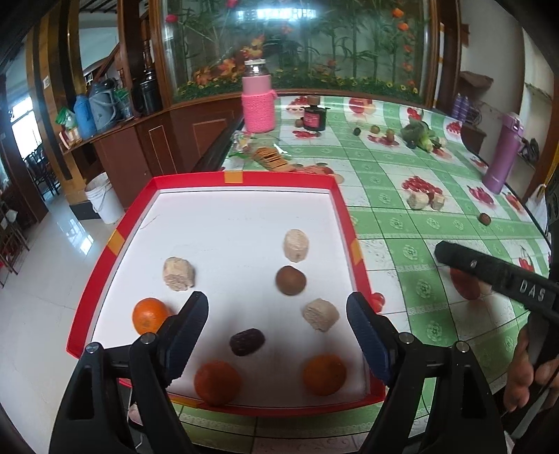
With image rows numbered from the top starting at zero, is the row number of the dark jar at pixel (x=315, y=118) larger than that of the dark date?
no
Say someone nudges the red-rimmed white tray at pixel (x=104, y=269) straight toward the middle of the picture. Would it slide left or right?
right
To make the pink knit-covered jar at pixel (x=259, y=101) as far from the camera as the dark date, which way would the pink knit-covered jar at pixel (x=259, y=101) need to move, toward the camera or away from the camera?
toward the camera
